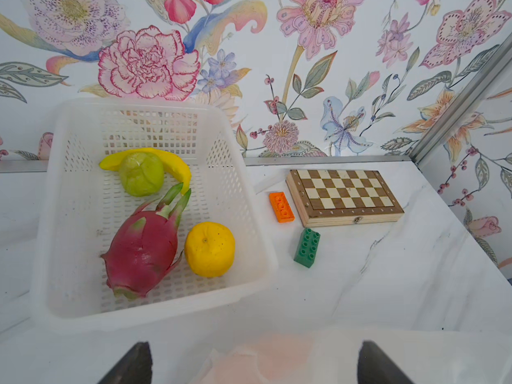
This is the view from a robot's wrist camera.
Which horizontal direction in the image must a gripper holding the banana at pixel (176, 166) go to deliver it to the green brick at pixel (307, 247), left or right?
right
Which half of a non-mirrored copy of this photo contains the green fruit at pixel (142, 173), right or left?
left
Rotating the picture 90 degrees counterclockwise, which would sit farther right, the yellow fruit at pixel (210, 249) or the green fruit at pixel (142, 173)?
the yellow fruit
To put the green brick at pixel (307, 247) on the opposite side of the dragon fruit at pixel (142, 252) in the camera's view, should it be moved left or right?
left
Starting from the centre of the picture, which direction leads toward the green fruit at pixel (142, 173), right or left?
left
